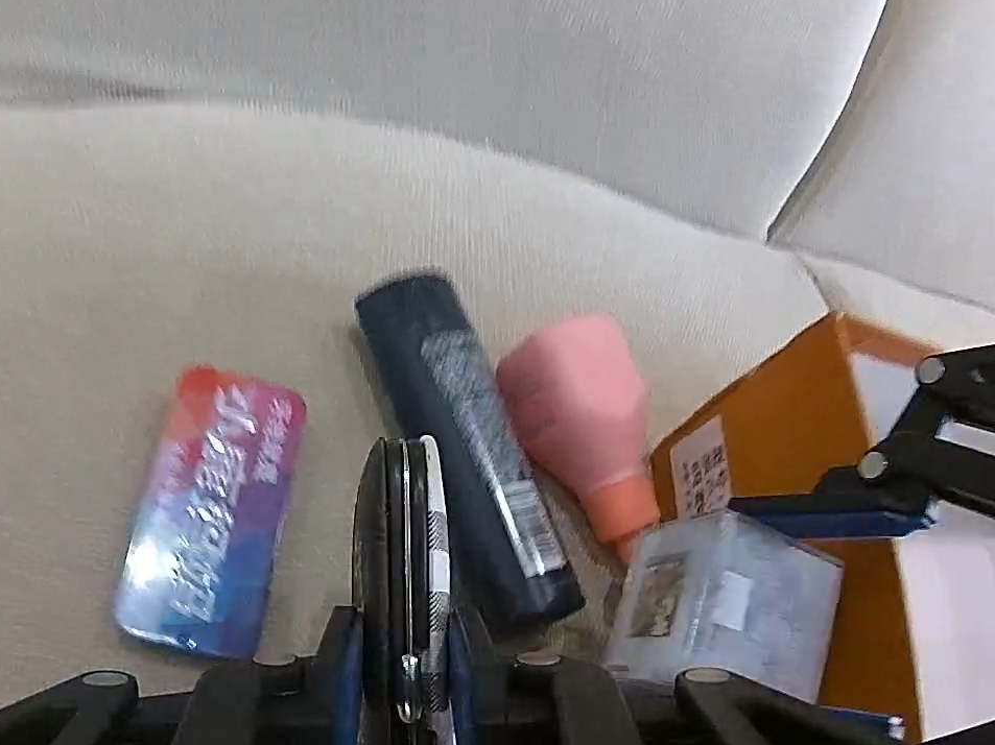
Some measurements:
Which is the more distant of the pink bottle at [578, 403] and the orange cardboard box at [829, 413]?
The farther one is the pink bottle.
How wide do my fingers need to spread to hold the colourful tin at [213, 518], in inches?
Something like 1.5 in.
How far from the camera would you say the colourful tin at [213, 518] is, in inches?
7.9 in or so.
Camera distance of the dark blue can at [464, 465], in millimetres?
The depth is 220 mm.
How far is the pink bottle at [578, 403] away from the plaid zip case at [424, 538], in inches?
4.5 in or so.
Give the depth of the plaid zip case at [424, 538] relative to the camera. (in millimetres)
Around 129 mm.
